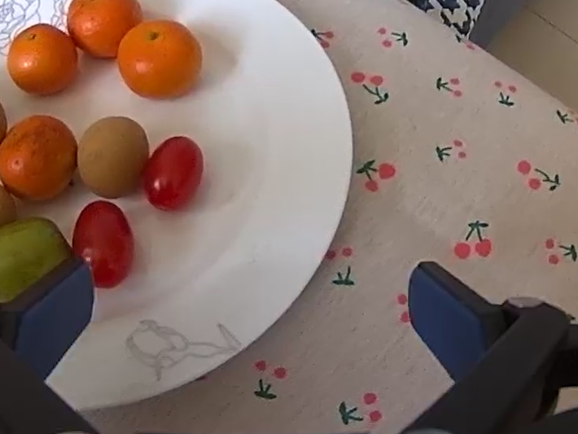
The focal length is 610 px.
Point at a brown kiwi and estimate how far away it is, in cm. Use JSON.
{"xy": [116, 147], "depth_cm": 20.5}
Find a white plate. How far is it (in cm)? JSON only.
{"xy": [219, 269], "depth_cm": 19.5}
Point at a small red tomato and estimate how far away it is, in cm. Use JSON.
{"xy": [102, 232], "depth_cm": 19.0}
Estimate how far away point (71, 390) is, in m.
0.167
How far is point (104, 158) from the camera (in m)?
0.205
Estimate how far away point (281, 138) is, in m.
0.225
